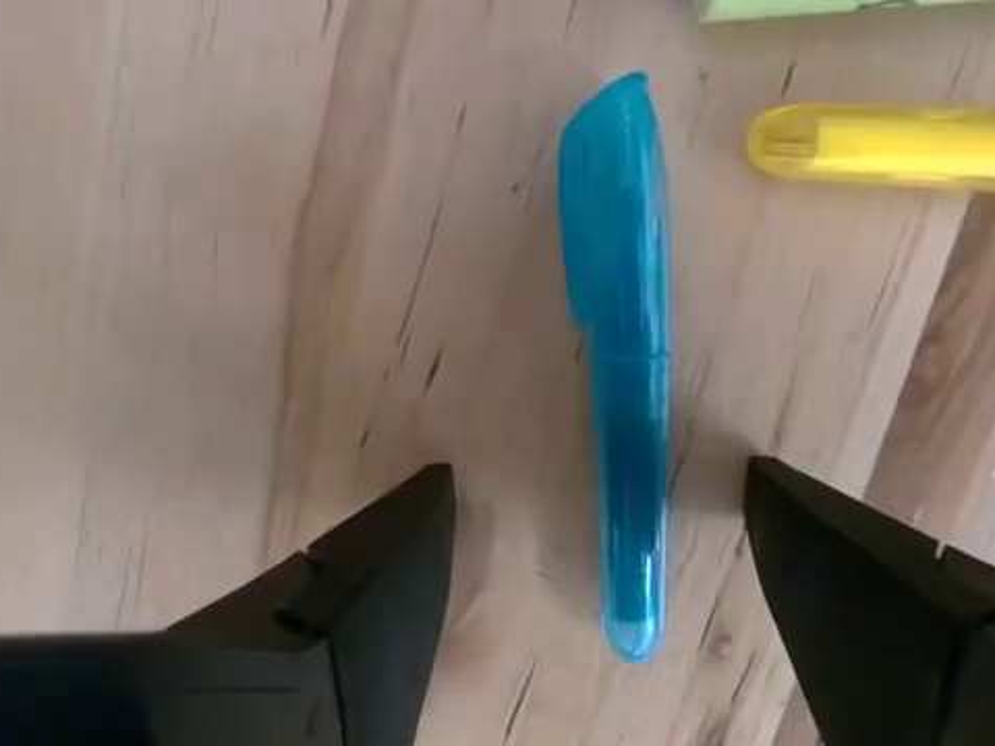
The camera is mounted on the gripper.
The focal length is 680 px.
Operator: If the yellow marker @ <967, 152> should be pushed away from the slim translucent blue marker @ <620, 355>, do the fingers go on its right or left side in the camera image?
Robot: left
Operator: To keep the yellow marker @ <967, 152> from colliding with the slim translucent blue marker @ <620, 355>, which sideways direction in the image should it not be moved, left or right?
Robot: left
